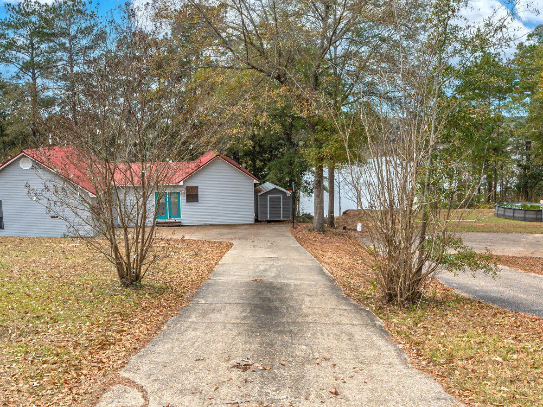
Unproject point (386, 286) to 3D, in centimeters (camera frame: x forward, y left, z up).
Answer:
(761, -196, -144)

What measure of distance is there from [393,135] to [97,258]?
28.2 ft

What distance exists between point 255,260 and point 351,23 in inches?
426

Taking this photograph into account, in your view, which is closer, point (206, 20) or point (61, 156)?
point (61, 156)

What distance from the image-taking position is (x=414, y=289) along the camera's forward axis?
7.53 meters

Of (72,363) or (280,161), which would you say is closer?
(72,363)

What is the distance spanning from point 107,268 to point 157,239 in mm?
1547

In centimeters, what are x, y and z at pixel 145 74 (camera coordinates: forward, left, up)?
(803, 245, 249)

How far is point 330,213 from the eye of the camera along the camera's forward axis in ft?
70.2

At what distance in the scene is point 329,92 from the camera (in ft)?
63.0

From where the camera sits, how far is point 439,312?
7289 mm

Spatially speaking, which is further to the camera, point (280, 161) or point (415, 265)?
point (280, 161)

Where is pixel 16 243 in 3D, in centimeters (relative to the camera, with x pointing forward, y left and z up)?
(1521, 955, -149)

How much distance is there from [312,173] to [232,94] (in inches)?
325

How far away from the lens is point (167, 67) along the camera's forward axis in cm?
1516

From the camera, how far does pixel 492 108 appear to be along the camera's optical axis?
1597 centimetres

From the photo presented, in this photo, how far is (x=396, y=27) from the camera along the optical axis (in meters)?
11.5

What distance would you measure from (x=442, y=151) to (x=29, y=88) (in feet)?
85.8

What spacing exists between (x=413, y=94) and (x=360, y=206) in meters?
2.04

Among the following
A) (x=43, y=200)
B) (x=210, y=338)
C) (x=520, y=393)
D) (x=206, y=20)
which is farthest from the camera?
(x=43, y=200)

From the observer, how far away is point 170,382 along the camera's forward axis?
4.48 metres

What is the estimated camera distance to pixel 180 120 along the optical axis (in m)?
8.22

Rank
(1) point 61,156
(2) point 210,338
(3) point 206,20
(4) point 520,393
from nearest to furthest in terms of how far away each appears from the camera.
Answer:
(4) point 520,393 < (2) point 210,338 < (1) point 61,156 < (3) point 206,20
